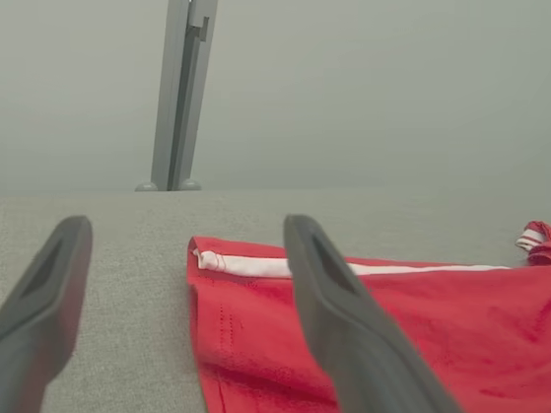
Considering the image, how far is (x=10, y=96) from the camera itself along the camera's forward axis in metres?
0.564

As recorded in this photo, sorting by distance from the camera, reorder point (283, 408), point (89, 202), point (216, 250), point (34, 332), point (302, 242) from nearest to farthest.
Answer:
point (34, 332) < point (302, 242) < point (283, 408) < point (216, 250) < point (89, 202)

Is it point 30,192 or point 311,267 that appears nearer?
point 311,267

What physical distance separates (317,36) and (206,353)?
1.821 feet

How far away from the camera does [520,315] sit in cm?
33.3

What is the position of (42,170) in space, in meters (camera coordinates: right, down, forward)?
(-0.323, -0.049, 0.639)

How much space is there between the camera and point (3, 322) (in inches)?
2.78

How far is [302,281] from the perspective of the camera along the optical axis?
0.093m

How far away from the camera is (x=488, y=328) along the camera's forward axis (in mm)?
318

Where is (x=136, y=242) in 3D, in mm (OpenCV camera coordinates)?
(-104, 28, 359)

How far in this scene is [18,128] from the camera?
1.941ft

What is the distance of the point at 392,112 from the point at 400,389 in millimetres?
806

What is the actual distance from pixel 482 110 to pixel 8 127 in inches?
31.17

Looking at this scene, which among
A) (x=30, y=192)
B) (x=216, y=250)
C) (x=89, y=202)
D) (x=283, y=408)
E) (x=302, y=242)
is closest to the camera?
(x=302, y=242)

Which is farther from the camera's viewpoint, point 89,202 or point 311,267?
point 89,202

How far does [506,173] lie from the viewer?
1.053 meters

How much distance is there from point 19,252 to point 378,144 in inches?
26.03

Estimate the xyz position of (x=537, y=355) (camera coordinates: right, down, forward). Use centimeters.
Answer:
(14.9, 8.5, 31.3)

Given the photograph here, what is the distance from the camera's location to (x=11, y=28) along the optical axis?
0.522m

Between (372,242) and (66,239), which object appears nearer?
(66,239)

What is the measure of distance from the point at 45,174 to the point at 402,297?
51.7 centimetres

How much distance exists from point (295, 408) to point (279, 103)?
1.789 feet

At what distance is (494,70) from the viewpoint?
0.882m
